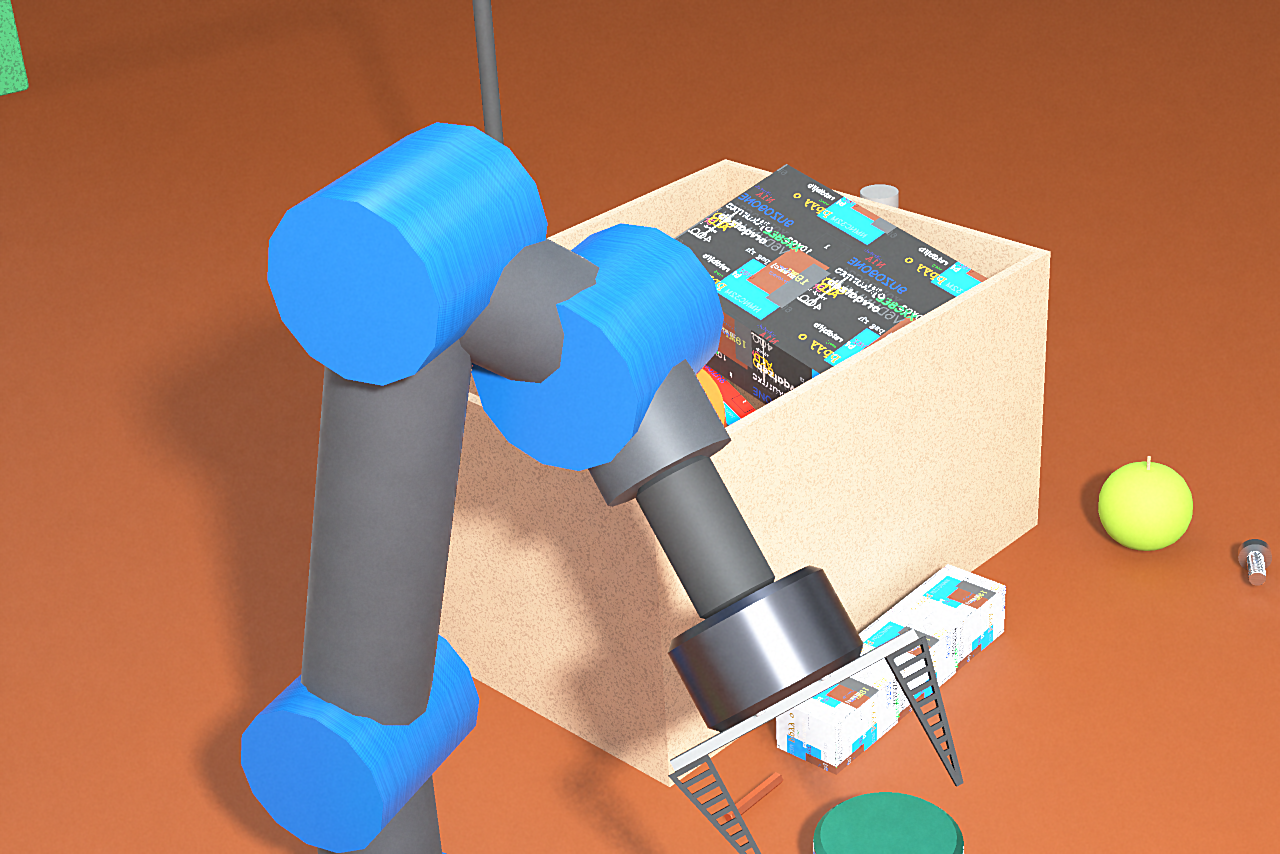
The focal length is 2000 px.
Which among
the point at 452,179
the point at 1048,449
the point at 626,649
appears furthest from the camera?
the point at 1048,449

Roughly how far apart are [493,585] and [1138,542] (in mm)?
468

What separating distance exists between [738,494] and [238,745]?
374 mm

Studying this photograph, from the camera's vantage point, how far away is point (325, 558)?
0.955 meters

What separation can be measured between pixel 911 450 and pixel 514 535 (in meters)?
0.274

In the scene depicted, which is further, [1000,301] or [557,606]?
[1000,301]

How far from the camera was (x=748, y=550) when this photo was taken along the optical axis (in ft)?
3.035

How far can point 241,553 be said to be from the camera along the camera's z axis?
4.958 feet

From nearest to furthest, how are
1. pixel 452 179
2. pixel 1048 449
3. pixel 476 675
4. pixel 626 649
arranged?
1. pixel 452 179
2. pixel 626 649
3. pixel 476 675
4. pixel 1048 449

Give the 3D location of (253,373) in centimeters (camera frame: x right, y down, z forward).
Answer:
(-34.3, -4.7, 178.0)

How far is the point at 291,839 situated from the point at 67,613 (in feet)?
1.087

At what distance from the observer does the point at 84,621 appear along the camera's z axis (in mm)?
1441

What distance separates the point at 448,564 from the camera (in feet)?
4.336

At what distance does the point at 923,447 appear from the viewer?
1.338 metres

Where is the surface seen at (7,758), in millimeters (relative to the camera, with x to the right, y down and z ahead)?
(-411, 215, 1302)

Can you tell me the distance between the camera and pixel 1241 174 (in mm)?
2063

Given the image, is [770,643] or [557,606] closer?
[770,643]

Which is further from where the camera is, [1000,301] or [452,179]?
[1000,301]

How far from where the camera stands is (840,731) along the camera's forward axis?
4.033ft

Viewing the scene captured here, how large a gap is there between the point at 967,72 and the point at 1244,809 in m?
1.361

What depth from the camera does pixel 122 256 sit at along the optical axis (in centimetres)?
203.1

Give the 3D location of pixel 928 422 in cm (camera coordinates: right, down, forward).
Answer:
(19.2, -0.3, 133.3)

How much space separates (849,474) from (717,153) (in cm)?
97.3
